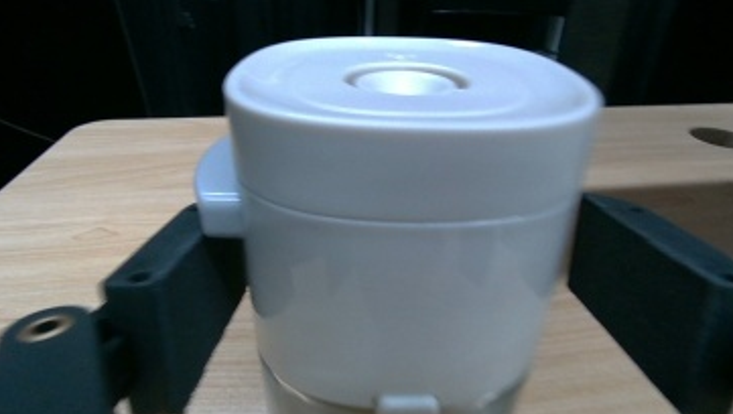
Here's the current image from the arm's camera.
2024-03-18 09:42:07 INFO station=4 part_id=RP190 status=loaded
[request] How far is the white lidded container at (405, 224) to the spot at pixel (90, 197)?
[reply] 0.31 metres
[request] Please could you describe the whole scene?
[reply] A glossy white object with rounded sides and a round recess on top fills the middle of the view, with a dark gripper finger on either side. Behind it is a light wood-grain tabletop with a dark round spot near the right edge. The background beyond the table is mostly dark.
[request] From the camera, how far is the white lidded container at (405, 224)?
[reply] 0.07 metres
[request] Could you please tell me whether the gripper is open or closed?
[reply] Open, with its fingers apart
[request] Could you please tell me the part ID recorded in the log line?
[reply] RP190
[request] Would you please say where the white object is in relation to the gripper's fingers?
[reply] The white object is between the two dark gripper fingers.
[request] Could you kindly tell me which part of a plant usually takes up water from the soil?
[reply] The roots
